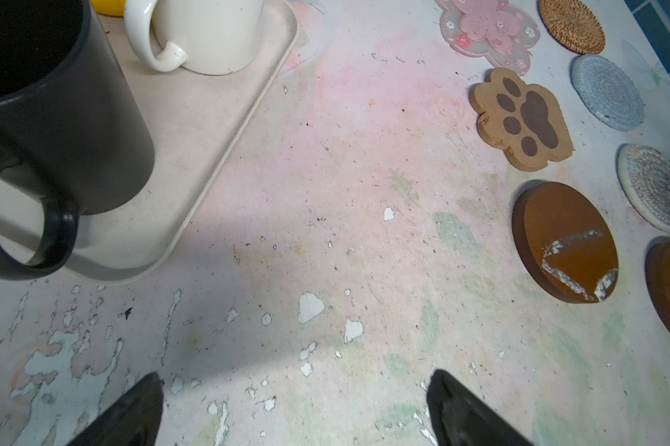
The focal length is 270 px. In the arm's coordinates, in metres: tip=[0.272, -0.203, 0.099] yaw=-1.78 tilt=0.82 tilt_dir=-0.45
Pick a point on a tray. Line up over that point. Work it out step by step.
Tray: at (201, 122)
Where the gripper would land: (260, 346)
Gap right in the image ≈ -0.052 m
Gap up in the image ≈ 0.149 m
Image right, in the arm's axes = (cos(yaw), sin(yaw)) = (cos(-1.78), sin(-1.78)) = (-0.208, -0.978)
Image up, in the arm's axes = (-sin(yaw), cos(yaw)) = (0.978, -0.208)
Move = gap right * image right + gap up * image up = -0.052 * (-0.208, -0.978) + 0.149 * (0.978, -0.208) = (0.157, 0.020) m
Target = tip + move = (0.272, -0.203) + (0.157, 0.020) = (0.429, -0.183) m
Distance to move = sqrt(0.157^2 + 0.020^2) = 0.158 m
Lined up before the move (within 0.02 m)? 0.158 >= 0.02, so no
